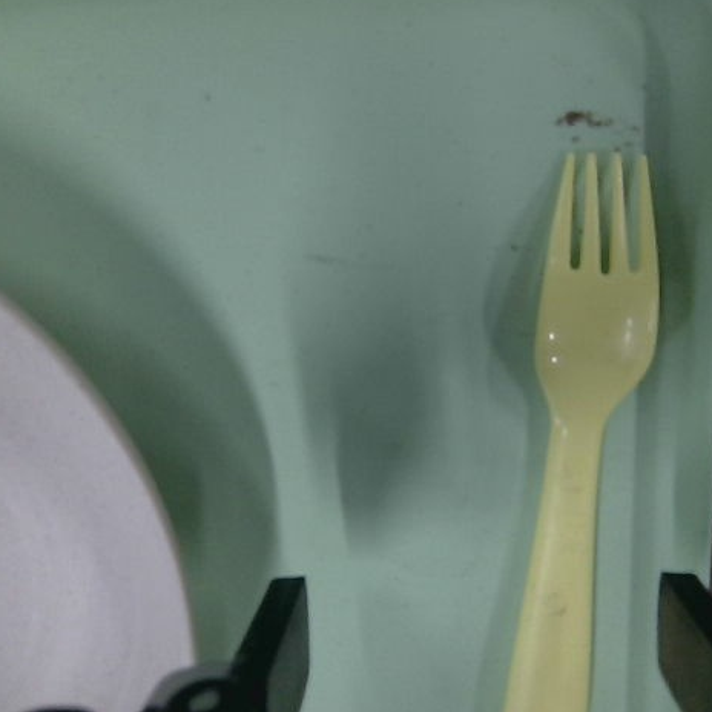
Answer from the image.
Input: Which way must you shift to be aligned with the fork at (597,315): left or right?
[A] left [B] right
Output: B
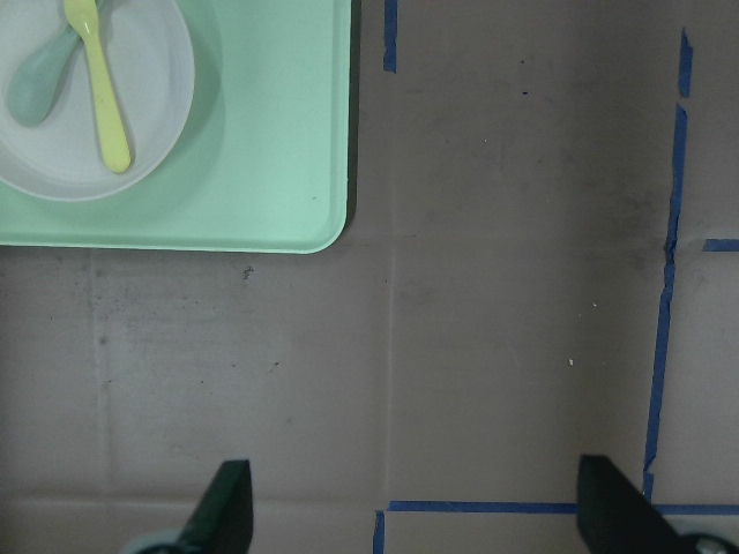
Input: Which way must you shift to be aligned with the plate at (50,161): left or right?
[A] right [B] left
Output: B
